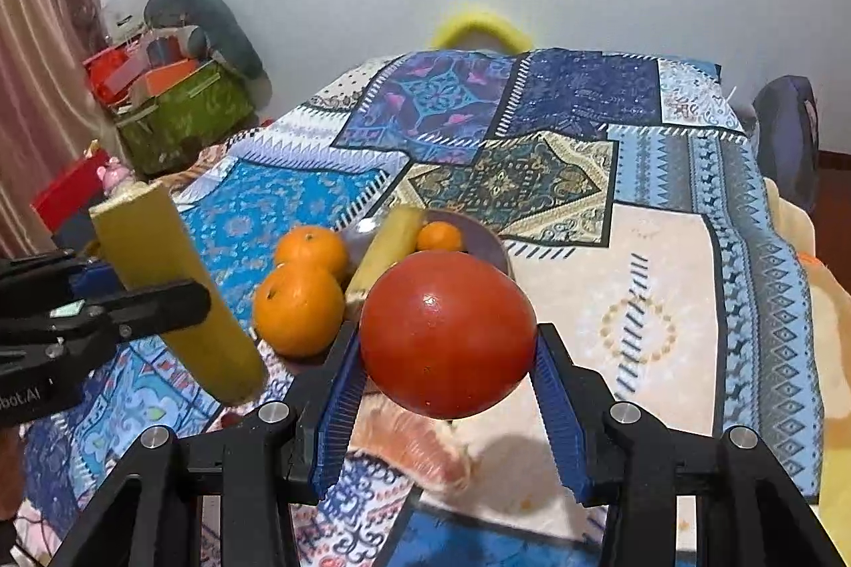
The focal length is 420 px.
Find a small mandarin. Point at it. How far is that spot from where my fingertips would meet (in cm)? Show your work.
Where the fingertips would meet: at (448, 348), depth ≈ 12.9 cm
Small mandarin: at (440, 237), depth ≈ 31.8 cm
Forward = object depth − fingertip depth = 31.8 − 12.9 = 18.9 cm
Right of the fingertips ≈ -0.4 cm
Down from the fingertips ≈ -3.4 cm
Straight-line distance = √(forward² + right² + down²) = √(18.9² + (-0.4)² + (-3.4)²) = 19.2 cm
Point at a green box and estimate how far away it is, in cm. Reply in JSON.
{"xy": [184, 119], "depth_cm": 125.4}
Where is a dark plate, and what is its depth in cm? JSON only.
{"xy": [491, 239], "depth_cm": 32.9}
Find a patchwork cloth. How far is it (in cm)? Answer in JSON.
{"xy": [658, 226], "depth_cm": 32.0}
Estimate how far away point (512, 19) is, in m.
1.186
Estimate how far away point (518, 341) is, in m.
0.099
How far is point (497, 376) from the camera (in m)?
0.097
